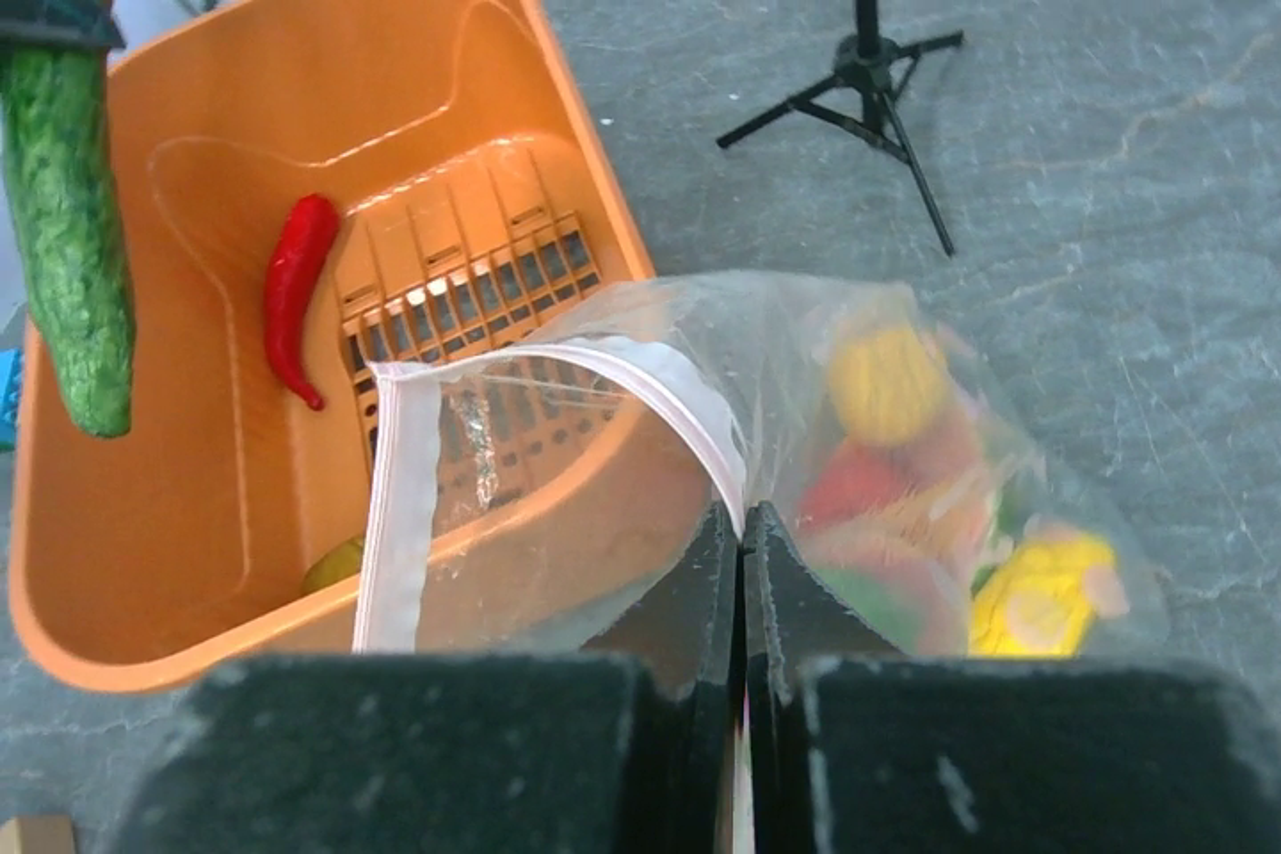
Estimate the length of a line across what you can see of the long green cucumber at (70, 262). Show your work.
Real size ≈ 12.1 cm
Opposite edges: (46, 48), (91, 435)
Apparent size = √((91 - 46)² + (435 - 48)²) = 390 px
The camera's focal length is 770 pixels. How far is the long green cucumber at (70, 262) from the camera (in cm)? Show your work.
Depth = focal length · real size / apparent size = 770 · 12.1 / 390 = 23.9 cm
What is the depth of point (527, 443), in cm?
22.0
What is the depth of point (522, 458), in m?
0.221
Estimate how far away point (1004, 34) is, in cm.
53.9
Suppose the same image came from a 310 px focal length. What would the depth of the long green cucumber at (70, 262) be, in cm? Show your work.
Depth = focal length · real size / apparent size = 310 · 12.1 / 390 = 9.6 cm
